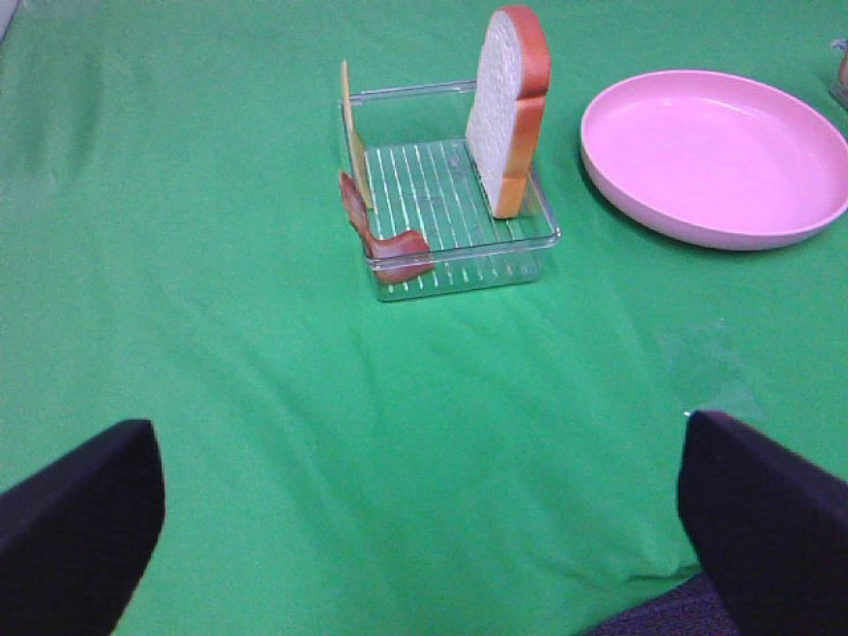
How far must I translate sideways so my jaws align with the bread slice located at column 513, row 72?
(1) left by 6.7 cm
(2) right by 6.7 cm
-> 2
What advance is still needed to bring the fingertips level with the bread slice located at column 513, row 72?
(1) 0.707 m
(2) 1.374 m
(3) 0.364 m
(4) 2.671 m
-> 3
